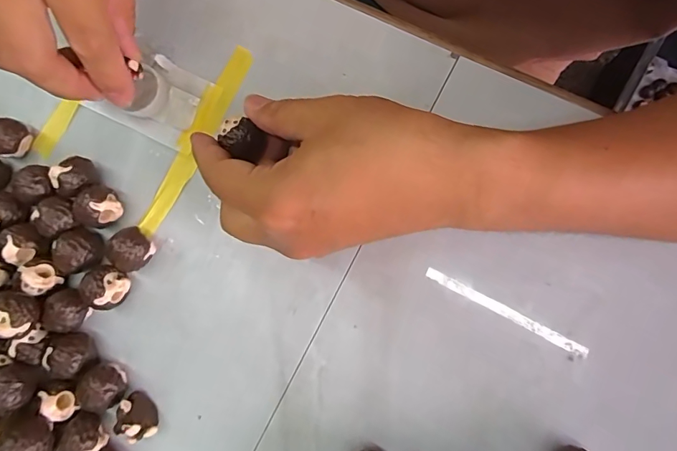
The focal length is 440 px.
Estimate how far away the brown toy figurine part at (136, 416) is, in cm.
24.9
